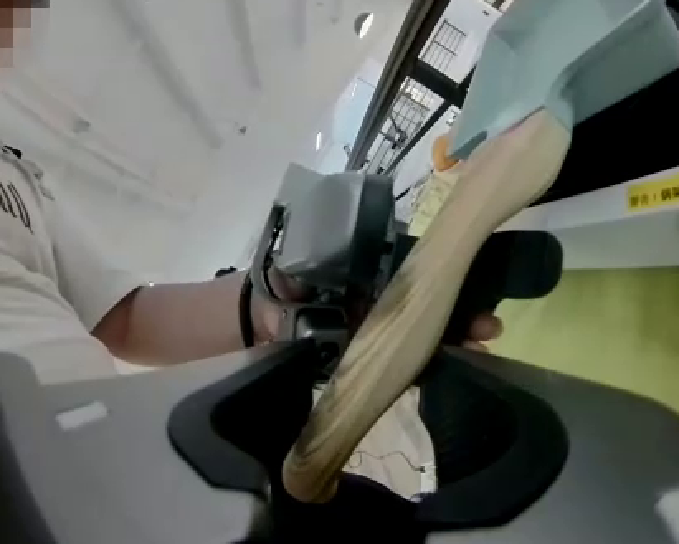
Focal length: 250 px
The camera's distance to pixel 204,27 comes out to 2.16 metres.
The photo places pixel 261,86 at a depth of 4.29 metres.
A string stretched from pixel 187,85 to pixel 172,126 would measure 0.67 metres.
Looking through the camera, pixel 159,186 is about 3.14 metres away.
